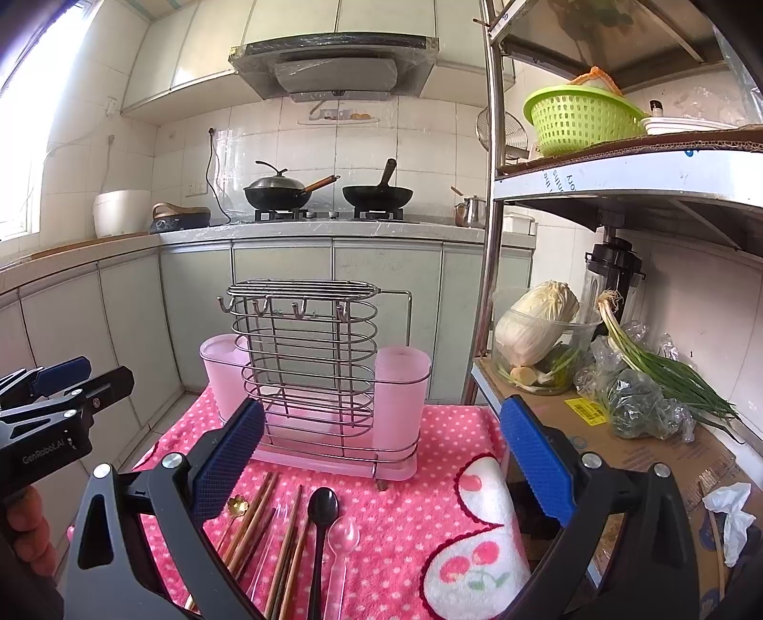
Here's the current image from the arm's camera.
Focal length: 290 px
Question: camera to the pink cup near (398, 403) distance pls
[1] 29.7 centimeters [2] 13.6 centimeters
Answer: 1

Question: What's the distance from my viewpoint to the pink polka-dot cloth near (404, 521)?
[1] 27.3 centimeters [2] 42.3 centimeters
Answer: 1

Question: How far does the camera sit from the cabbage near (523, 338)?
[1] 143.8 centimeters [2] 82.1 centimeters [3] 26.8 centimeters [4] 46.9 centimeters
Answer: 4

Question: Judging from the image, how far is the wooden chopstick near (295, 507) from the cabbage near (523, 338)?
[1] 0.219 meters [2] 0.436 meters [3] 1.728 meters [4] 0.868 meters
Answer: 2

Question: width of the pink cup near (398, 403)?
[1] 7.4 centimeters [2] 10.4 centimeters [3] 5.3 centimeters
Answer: 3

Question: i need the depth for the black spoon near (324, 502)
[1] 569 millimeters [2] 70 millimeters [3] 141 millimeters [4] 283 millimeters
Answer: 4

